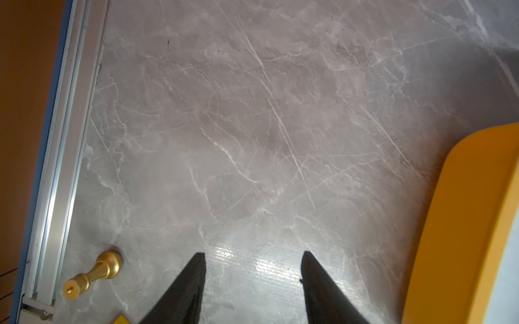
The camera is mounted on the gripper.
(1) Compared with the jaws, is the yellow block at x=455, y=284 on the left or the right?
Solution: right
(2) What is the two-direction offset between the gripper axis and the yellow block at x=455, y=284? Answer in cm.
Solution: right: 14.6, down: 4.8
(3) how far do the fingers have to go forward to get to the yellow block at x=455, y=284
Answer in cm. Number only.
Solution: 1.7
